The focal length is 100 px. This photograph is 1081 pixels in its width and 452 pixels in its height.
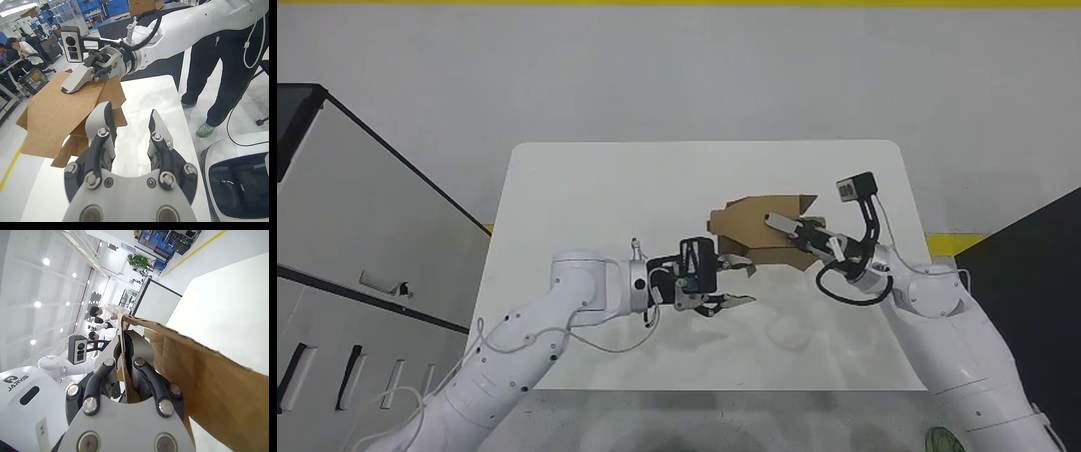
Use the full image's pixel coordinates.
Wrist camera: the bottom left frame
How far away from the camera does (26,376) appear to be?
0.317 m

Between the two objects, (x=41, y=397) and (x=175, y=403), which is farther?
(x=41, y=397)

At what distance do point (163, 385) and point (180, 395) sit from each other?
0.043 ft

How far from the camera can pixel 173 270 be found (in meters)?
3.310

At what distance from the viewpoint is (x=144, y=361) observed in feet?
0.277

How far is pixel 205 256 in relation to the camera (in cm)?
179.9

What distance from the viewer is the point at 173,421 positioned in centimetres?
5.0

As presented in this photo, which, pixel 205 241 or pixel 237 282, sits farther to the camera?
pixel 205 241

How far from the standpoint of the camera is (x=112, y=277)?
6195 millimetres

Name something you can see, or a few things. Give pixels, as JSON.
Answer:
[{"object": "carton", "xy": [189, 367]}]

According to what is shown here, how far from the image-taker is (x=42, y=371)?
1.268 feet

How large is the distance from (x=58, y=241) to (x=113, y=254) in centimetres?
308.2

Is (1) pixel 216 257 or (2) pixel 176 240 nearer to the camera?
(1) pixel 216 257

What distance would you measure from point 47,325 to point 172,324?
5.692 m

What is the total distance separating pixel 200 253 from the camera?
204.6cm

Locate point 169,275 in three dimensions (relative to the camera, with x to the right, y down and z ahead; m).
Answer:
(1.374, -2.267, 3.578)

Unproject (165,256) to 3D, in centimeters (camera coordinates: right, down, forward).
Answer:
(140.3, -331.8, 396.0)

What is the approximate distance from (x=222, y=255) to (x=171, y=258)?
3.248 metres
